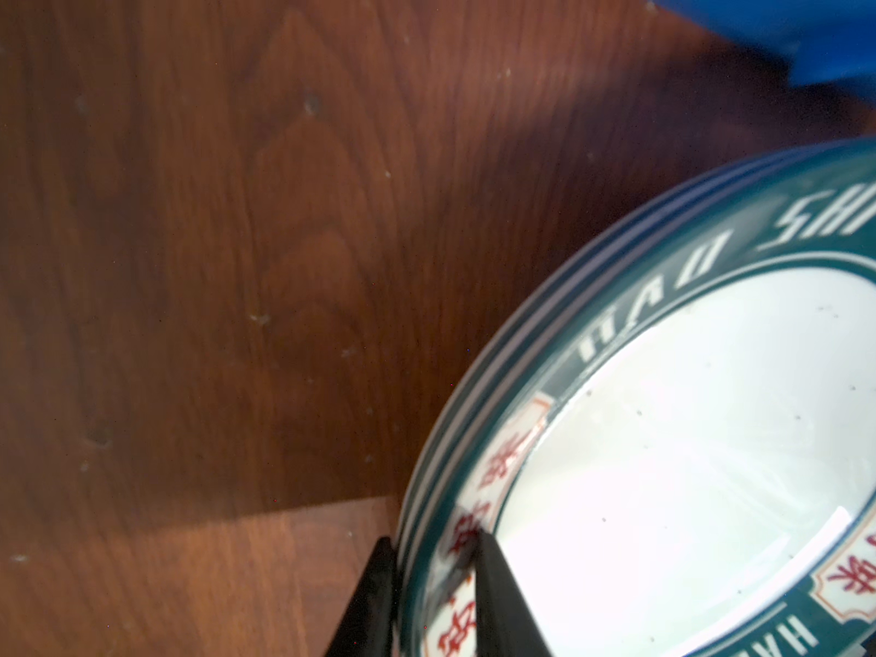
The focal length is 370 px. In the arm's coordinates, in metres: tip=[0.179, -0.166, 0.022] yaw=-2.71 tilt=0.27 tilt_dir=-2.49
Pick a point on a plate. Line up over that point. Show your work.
Plate: at (689, 454)
Spot straight below the gripper: (434, 555)
Gap right in the image ~ 0.080 m
Gap up in the image ~ 0.012 m
Image right, in the arm's axes = (cos(yaw), sin(yaw)) = (cos(-2.71), sin(-2.71)) = (-0.908, -0.418)
Image up, in the arm's axes = (-sin(yaw), cos(yaw)) = (0.418, -0.908)
Move = gap right * image right + gap up * image up = 0.080 * (-0.908, -0.418) + 0.012 * (0.418, -0.908) = (-0.068, -0.044) m
Target = tip + move = (0.179, -0.166) + (-0.068, -0.044) = (0.111, -0.210) m
Length of the move = sqrt((-0.068)**2 + (-0.044)**2) = 0.081 m
Lined up before moving (within 0.02 m)? 0.081 >= 0.02, so no
